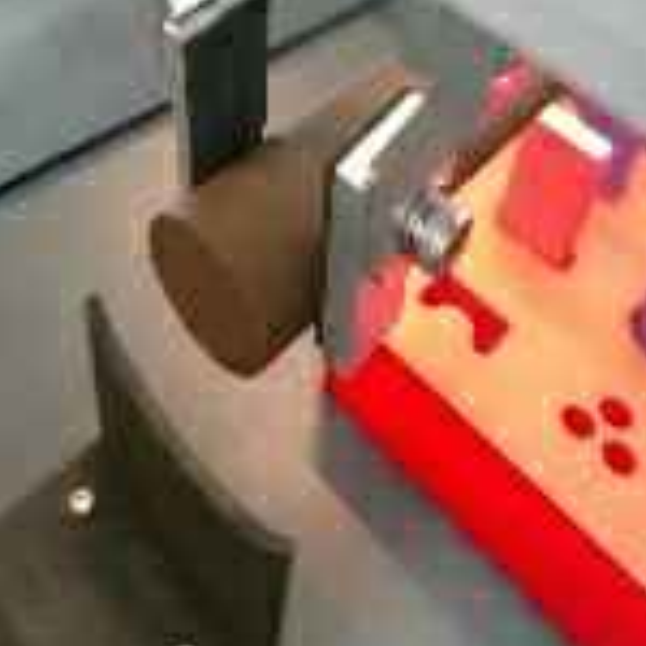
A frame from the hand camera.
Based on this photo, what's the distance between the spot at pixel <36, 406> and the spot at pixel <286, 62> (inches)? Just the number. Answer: 12.2
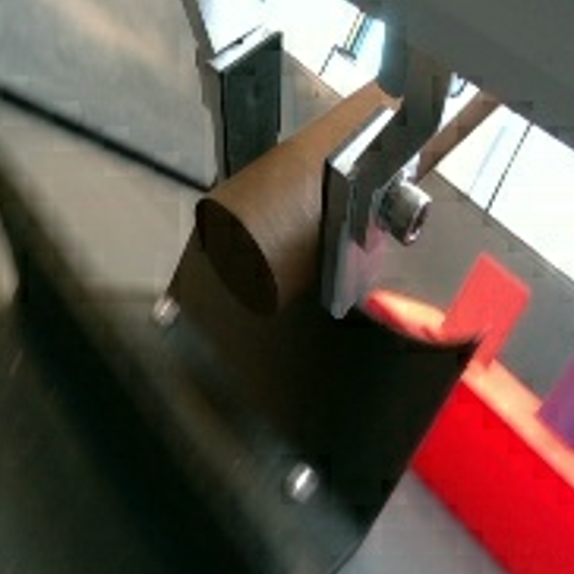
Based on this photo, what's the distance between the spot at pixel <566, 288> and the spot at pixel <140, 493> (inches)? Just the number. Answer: 21.4
